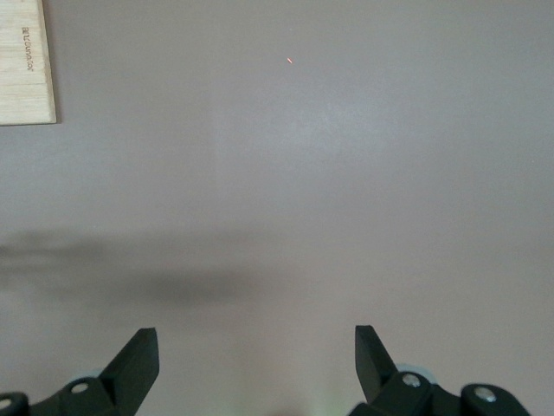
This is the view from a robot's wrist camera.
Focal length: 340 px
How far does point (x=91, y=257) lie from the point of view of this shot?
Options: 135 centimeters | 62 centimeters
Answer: 62 centimeters
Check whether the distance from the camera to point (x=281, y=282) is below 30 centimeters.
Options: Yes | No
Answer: No
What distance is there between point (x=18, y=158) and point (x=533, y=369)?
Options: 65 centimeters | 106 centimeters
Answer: 106 centimeters
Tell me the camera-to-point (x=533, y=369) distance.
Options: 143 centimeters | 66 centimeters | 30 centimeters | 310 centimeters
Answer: 66 centimeters
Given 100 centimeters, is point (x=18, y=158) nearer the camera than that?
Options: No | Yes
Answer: Yes
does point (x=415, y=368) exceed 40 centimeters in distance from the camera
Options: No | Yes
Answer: Yes
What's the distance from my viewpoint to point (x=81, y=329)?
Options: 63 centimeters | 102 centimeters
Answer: 63 centimeters
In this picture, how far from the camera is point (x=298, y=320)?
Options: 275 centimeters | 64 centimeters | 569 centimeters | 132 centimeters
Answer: 64 centimeters
